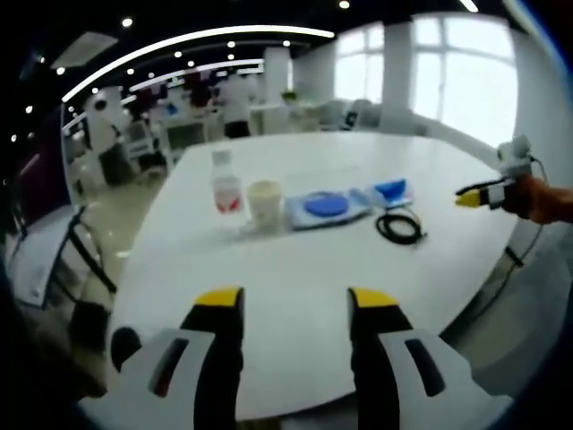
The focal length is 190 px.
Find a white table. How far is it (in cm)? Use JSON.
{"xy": [295, 269], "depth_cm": 30.7}
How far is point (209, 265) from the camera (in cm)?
30.7
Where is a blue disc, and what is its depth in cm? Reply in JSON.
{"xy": [327, 207], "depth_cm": 43.6}
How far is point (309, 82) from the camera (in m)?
4.80
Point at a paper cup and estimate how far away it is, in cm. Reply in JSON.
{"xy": [265, 202], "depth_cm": 35.2}
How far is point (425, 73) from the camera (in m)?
1.65
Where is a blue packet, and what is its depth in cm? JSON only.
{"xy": [394, 190], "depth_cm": 48.0}
